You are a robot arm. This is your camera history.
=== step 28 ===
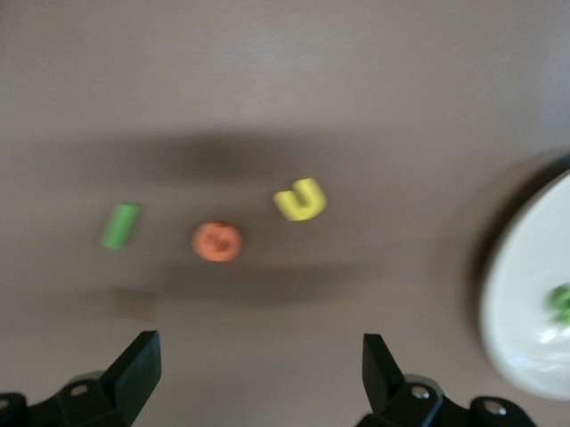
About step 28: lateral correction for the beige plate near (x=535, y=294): 19.9 cm to the right.
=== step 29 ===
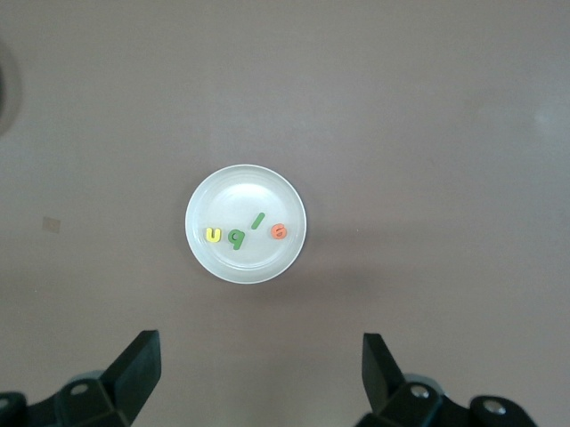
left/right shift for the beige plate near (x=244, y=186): 5.7 cm to the left.
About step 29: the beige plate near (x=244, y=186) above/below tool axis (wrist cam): 5.9 cm up.
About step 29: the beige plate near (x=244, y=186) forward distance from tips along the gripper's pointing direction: 42.4 cm.
